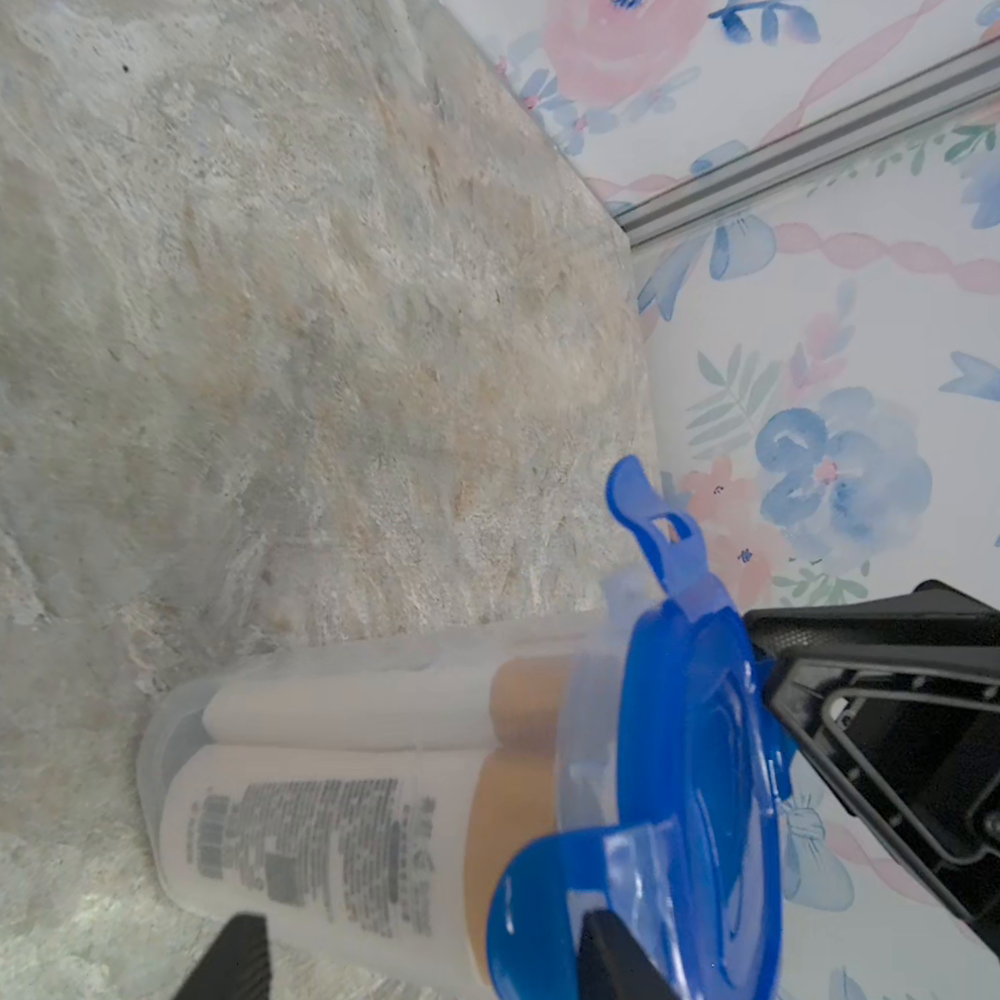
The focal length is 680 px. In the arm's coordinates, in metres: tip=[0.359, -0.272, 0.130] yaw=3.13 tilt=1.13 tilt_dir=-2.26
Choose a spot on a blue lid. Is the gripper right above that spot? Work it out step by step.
Blue lid: pixel (685, 872)
Spot straight below the gripper: (35, 876)
Offset right in the image ≈ 0.025 m
Offset up in the image ≈ 0.007 m
Image right, in the arm's axes = (cos(yaw), sin(yaw)) = (cos(3.13), sin(3.13)) = (-1.000, 0.012)
Image up, in the arm's axes = (-sin(yaw), cos(yaw)) = (-0.012, -1.000)
Move = offset right × image right + offset up × image up = 0.025 × (-1.000, 0.012) + 0.007 × (-0.012, -1.000) = (-0.025, -0.007) m
Goal = tip + move = (0.359, -0.272) + (-0.025, -0.007) = (0.334, -0.279) m
Length of the move = √((-0.025)² + (-0.007)²) = 0.026 m
Lined up (within 0.02 m)? 0.026 ≥ 0.02, so no
